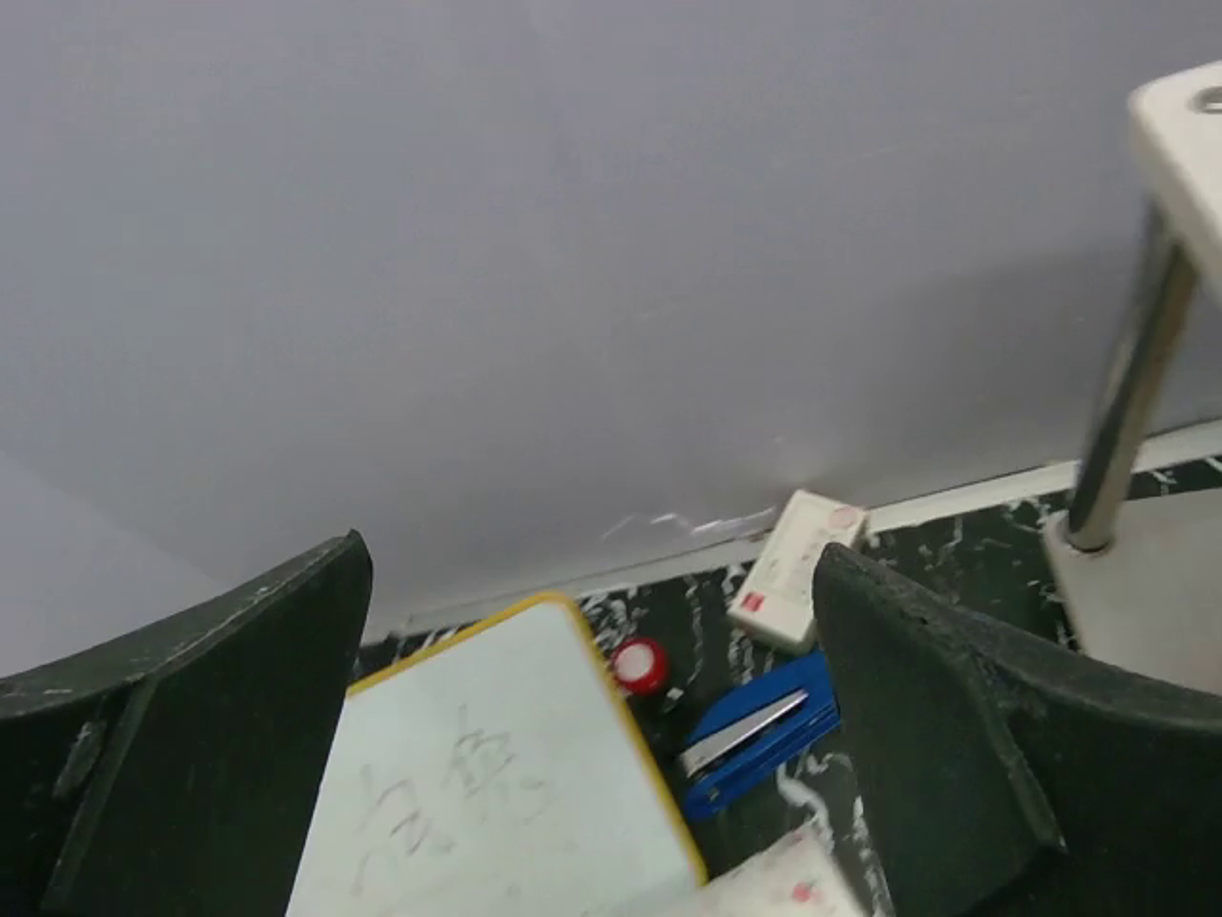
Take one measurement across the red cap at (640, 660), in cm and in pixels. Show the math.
Physical size: about 3.9 cm
Endpoints: (640, 639), (640, 696)
Size in pixels = 696 - 639 = 57 px
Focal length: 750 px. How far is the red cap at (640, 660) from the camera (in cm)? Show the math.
Distance = focal length * physical size / size in pixels = 750 * 3.9 / 57 = 51.3 cm
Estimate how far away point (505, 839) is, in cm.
45.6
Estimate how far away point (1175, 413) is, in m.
0.503
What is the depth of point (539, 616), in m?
0.460
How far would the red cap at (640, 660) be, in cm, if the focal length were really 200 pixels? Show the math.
Distance = focal length * physical size / size in pixels = 200 * 3.9 / 57 = 13.7 cm
